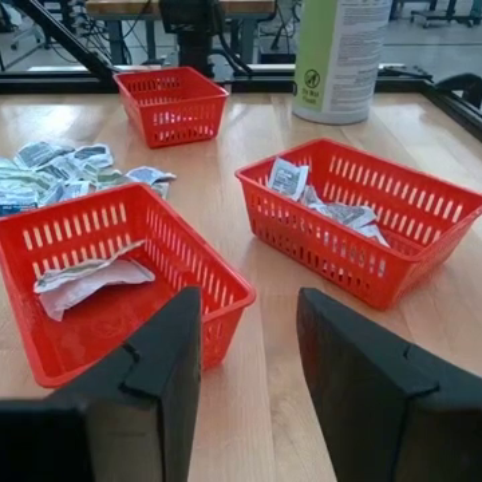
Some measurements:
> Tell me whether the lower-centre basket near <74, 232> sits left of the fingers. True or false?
True.
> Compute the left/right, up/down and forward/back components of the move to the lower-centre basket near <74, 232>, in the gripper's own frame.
101 mm left, 48 mm down and 195 mm forward.
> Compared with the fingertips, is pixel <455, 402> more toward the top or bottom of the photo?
Bottom.
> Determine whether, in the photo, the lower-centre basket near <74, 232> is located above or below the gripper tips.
Above.
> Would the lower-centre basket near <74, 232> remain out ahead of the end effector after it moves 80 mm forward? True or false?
True.
